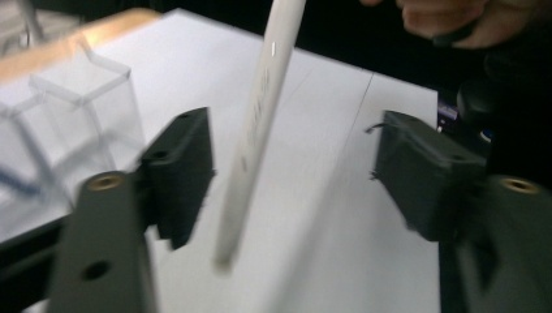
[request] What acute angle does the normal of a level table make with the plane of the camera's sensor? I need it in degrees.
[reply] 43
